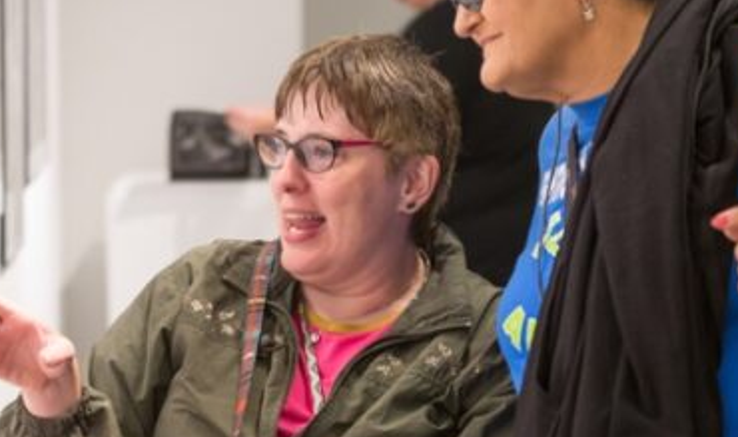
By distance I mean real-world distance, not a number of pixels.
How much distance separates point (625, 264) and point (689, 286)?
0.07 metres

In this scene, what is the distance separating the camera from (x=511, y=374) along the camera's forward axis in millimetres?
2835

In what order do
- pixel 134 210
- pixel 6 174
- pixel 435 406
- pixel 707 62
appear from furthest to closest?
pixel 134 210 → pixel 6 174 → pixel 435 406 → pixel 707 62

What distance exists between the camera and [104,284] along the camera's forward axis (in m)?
6.87

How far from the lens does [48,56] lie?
630 cm

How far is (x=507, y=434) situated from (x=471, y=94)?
2.56 metres

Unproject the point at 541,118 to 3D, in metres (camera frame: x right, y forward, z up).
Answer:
(0.40, 5.49, 0.23)

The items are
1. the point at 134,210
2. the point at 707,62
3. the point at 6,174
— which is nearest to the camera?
the point at 707,62

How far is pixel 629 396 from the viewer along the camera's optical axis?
2403 mm

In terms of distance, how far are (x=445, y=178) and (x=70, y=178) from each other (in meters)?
3.82

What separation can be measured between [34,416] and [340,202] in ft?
1.65

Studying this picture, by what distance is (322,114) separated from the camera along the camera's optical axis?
306cm

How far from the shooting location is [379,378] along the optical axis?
2988 mm

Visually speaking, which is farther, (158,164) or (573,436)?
(158,164)

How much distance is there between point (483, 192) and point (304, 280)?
249 centimetres

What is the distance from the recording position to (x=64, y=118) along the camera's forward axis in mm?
6866

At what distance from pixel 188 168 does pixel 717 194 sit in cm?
426

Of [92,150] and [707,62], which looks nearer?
[707,62]

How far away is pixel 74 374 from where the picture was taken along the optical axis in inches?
108

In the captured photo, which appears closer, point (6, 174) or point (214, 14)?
point (6, 174)

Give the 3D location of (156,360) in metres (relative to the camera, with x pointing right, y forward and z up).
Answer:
(-0.27, 3.01, -0.18)

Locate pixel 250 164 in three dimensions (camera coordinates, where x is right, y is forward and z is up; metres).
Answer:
(-0.33, 6.59, 0.15)

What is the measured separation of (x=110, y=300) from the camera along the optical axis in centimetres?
649
